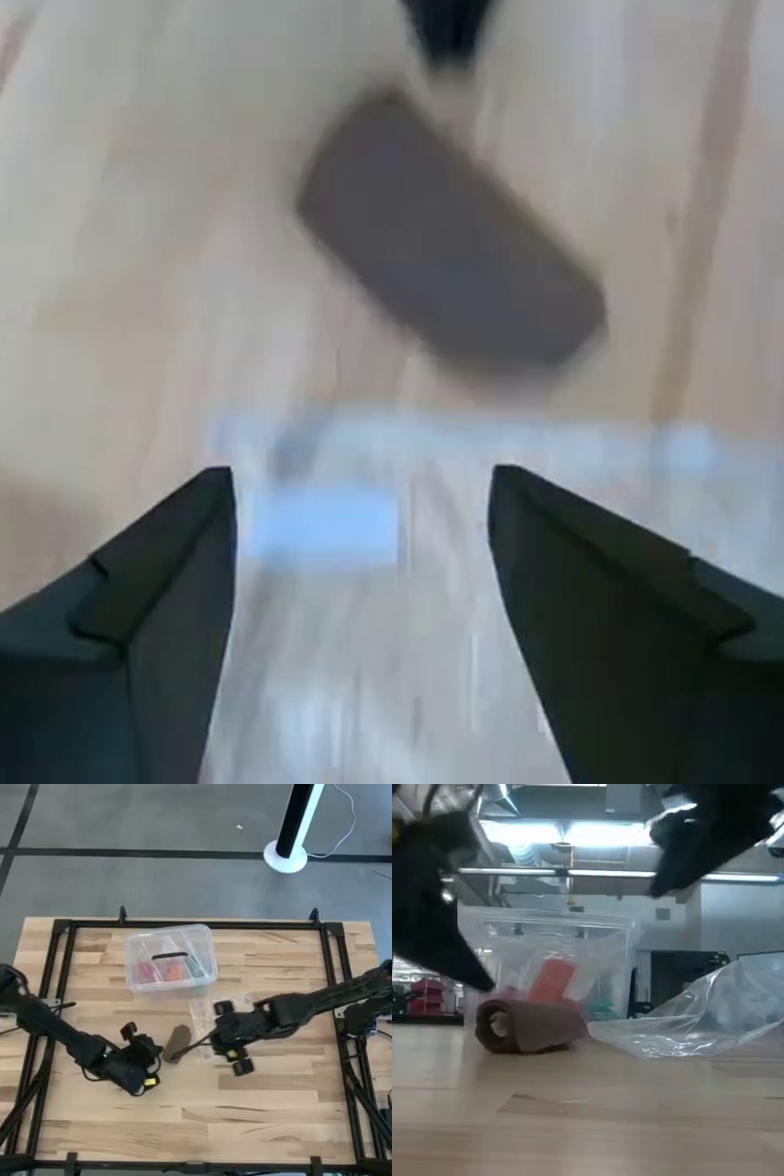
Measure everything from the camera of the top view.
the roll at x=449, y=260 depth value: 26 centimetres
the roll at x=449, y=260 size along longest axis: 12 centimetres
